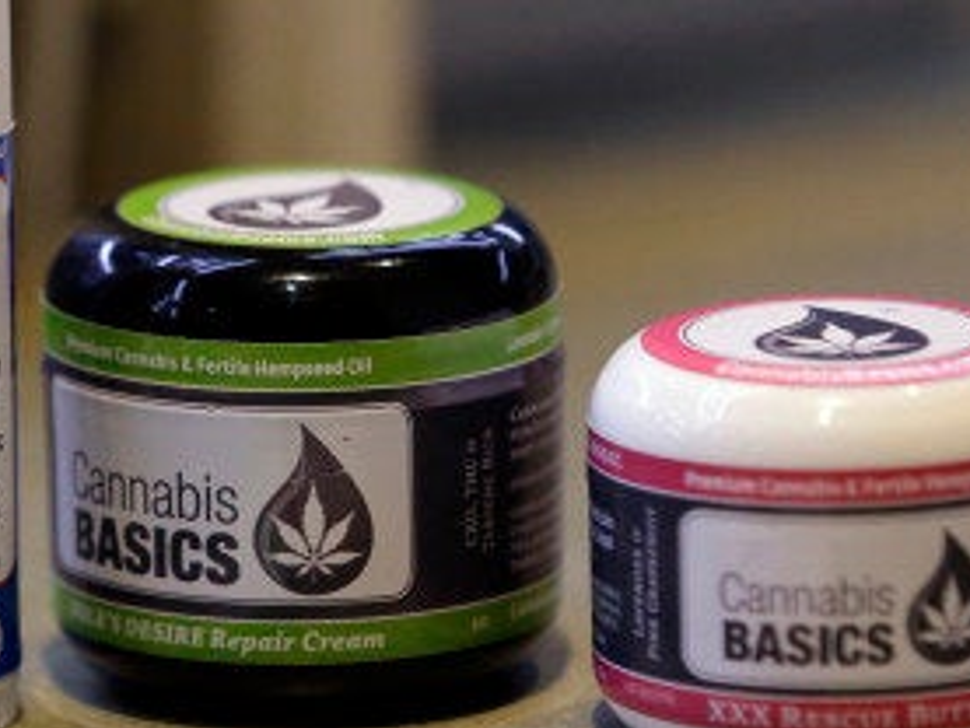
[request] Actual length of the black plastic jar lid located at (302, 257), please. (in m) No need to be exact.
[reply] approximately 0.06 meters
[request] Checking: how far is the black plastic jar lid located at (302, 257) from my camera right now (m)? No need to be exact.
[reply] approximately 0.71 meters
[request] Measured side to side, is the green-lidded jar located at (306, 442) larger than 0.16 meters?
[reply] no
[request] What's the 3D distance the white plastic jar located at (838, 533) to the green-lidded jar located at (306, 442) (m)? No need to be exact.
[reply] approximately 0.07 meters
